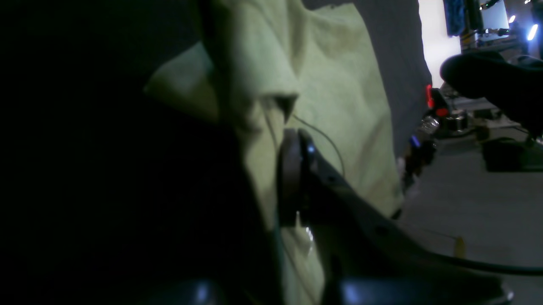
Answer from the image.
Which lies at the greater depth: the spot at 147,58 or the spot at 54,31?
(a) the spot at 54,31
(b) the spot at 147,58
b
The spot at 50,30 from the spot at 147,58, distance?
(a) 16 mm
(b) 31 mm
b
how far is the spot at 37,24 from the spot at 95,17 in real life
18 mm
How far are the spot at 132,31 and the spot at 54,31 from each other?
26 mm
